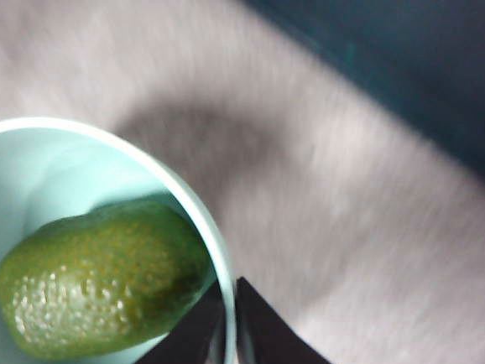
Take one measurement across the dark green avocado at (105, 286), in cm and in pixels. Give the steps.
Actual size ≈ 4.8 cm
Edge pixels: (83, 215), (125, 348)
Size in the image = sqrt((125 - 83)^2 + (348 - 215)^2) = 139 px
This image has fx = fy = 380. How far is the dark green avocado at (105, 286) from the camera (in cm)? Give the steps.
Distance from the camera = focal length * actual size / size in the image = 380 * 4.8 / 139 = 13.1 cm
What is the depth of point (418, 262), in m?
0.153
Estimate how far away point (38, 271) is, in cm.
12.4
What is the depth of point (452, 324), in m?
0.153
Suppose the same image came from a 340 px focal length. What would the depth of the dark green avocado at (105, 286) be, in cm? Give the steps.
Distance from the camera = focal length * actual size / size in the image = 340 * 4.8 / 139 = 11.7 cm
